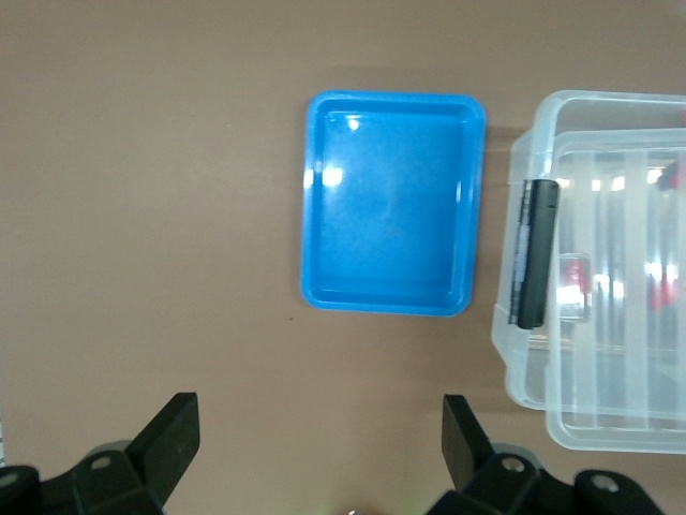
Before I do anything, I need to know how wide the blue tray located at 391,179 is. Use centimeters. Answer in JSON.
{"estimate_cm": 26.6}
